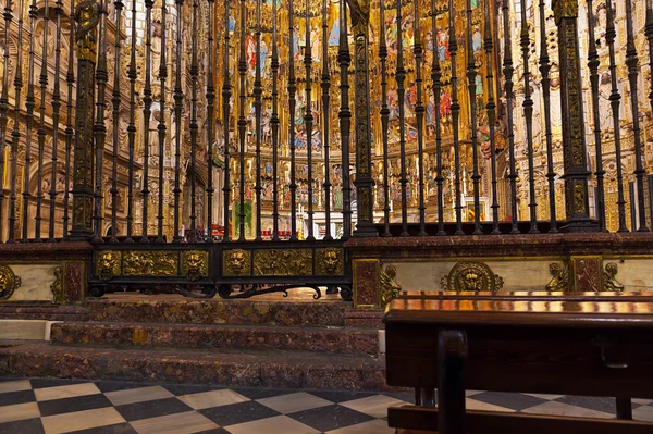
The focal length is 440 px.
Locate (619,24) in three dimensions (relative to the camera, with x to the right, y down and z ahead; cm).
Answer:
(684, -449, 1028)

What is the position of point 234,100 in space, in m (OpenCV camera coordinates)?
(-3.11, -3.94, 14.90)

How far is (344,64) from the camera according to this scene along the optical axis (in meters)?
3.89

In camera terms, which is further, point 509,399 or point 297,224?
point 297,224

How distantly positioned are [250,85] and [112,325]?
12924 mm

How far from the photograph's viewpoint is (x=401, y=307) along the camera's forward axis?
1.33 meters

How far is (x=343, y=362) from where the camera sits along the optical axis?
9.91 feet

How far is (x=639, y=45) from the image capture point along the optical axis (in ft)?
32.4

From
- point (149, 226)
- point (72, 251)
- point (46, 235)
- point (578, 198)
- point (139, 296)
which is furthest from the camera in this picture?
point (149, 226)

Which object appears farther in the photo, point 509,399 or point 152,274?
point 152,274

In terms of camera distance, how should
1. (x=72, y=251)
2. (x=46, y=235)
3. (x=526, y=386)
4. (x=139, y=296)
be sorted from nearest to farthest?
(x=526, y=386), (x=72, y=251), (x=139, y=296), (x=46, y=235)

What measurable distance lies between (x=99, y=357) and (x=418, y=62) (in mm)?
3467

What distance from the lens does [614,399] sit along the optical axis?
259cm

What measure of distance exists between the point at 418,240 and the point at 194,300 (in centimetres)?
203

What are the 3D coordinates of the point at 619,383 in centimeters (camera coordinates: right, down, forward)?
(77, 44, 115)

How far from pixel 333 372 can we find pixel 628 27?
3.49 metres

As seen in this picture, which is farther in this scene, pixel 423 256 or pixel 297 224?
pixel 297 224

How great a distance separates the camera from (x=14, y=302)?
163 inches

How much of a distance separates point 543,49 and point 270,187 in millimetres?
12441

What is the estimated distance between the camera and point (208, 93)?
4.26 meters

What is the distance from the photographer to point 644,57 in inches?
378

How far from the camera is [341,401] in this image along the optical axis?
8.72 ft

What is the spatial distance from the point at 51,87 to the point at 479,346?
10840 mm
